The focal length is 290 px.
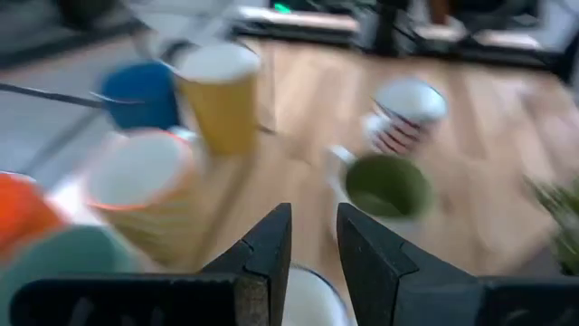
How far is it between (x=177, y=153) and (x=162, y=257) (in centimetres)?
10.4

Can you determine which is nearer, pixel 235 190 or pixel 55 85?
pixel 235 190

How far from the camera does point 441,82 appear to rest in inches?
23.22

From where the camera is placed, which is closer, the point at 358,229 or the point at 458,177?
the point at 358,229

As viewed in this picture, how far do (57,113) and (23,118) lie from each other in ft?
0.657

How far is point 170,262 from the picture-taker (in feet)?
0.943

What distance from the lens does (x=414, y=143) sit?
0.378 metres

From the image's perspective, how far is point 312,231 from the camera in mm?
362

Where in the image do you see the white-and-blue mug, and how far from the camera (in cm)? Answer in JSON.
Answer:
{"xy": [311, 299], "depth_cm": 21.1}

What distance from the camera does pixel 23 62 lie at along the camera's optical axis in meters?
2.413

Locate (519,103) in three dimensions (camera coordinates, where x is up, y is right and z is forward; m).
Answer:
(0.116, 0.424, 0.538)

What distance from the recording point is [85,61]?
244.3cm

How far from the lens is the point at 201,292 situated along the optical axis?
1.34 inches

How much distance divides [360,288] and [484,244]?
0.347 m

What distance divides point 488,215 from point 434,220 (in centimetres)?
7.3

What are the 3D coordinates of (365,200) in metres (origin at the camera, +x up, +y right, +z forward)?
(-0.045, 0.096, 0.378)

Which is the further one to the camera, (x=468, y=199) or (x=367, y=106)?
(x=367, y=106)

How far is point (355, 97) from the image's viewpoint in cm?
55.8
